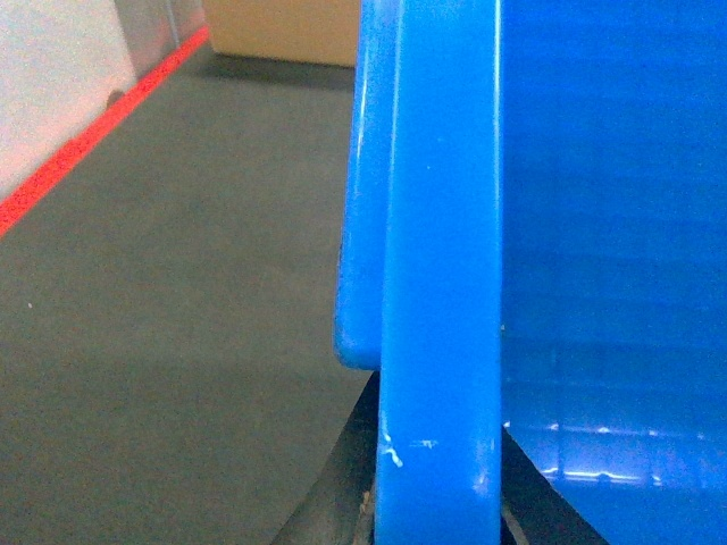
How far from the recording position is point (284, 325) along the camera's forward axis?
455mm

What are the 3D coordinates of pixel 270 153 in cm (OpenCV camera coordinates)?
(-16.2, -20.5, 72.3)

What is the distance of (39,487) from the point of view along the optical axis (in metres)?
0.33

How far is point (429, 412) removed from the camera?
0.06m

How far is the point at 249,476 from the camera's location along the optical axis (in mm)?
343

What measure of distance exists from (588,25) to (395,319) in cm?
24.9

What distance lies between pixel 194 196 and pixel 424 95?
2.019 feet

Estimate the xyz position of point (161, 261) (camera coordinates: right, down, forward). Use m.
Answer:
(-0.241, -0.025, 0.521)

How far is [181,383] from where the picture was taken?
40.0cm

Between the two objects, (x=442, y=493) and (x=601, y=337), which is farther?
(x=601, y=337)

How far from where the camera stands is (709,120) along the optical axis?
0.23 meters

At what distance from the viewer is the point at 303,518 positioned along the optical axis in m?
0.06

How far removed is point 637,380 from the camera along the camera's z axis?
21.6 centimetres

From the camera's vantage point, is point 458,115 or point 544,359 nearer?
point 458,115

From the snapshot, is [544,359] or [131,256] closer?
[544,359]

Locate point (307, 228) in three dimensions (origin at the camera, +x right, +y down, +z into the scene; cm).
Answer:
(-8.4, -6.9, 58.1)

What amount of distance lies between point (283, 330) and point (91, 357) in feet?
0.57

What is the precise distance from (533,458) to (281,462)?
0.21 meters

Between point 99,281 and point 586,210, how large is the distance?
48.4cm

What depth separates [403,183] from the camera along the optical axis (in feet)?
0.22

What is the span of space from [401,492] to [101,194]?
0.68 metres

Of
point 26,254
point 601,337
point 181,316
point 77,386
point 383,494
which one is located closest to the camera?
point 383,494

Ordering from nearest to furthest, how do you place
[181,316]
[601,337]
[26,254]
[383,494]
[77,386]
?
[383,494], [601,337], [77,386], [181,316], [26,254]
